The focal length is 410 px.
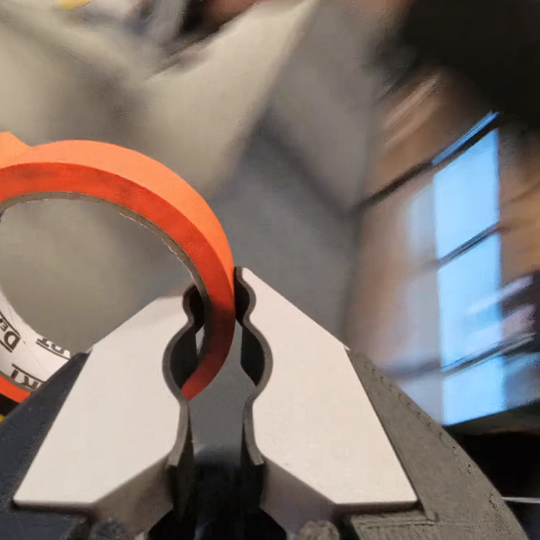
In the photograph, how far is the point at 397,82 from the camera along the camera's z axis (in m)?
3.016

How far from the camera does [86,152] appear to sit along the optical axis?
0.357ft

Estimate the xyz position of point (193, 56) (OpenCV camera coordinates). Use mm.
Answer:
(-84, -217, 439)

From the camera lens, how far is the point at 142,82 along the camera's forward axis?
14.91 inches

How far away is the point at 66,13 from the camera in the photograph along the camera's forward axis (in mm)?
347

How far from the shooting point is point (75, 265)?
0.897 ft

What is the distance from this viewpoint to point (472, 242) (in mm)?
2221

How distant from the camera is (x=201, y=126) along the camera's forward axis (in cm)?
41.2

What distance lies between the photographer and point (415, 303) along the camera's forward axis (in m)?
1.973

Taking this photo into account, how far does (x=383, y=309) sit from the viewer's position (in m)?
1.809
